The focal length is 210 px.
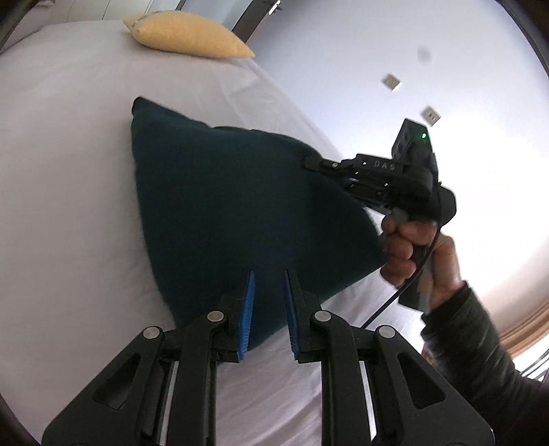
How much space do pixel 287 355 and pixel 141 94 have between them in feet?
1.70

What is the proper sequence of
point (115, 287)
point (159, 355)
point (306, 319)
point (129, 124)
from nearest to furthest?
1. point (159, 355)
2. point (306, 319)
3. point (115, 287)
4. point (129, 124)

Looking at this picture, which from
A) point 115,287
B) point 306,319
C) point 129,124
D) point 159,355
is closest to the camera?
point 159,355

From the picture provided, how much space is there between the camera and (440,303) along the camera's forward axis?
19.2cm

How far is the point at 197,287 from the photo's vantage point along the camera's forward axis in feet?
0.57

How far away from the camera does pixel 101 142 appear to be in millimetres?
235

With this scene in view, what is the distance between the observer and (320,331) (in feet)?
0.23

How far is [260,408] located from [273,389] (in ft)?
0.09

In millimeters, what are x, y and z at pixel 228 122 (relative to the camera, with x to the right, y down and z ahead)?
(-82, -203, 389)

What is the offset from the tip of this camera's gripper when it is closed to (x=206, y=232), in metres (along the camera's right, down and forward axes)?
(-0.055, -0.028, 0.051)

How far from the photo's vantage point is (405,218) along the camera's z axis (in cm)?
19.3

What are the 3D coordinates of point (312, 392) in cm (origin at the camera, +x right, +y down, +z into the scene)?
(4.8, 18.7, 18.2)

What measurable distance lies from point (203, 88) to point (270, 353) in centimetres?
55.2

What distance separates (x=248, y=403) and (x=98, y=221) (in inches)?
9.81

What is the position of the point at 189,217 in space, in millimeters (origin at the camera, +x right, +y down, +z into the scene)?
(-73, -7, 185)

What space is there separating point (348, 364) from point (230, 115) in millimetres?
465

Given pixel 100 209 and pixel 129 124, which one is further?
pixel 129 124

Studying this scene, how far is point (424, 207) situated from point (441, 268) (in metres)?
0.08

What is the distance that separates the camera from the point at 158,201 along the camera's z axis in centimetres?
19.3

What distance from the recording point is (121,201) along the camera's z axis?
0.694 feet

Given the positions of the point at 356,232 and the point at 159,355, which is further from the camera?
the point at 356,232

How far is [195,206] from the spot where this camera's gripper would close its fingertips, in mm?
103

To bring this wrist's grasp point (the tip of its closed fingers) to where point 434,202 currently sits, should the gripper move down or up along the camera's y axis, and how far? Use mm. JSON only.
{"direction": "up", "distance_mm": 58}

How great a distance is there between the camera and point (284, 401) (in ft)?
0.55

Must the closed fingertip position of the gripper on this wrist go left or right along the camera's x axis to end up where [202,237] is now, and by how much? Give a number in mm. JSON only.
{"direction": "left", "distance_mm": 58}

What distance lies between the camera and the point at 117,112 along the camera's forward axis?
0.28 m
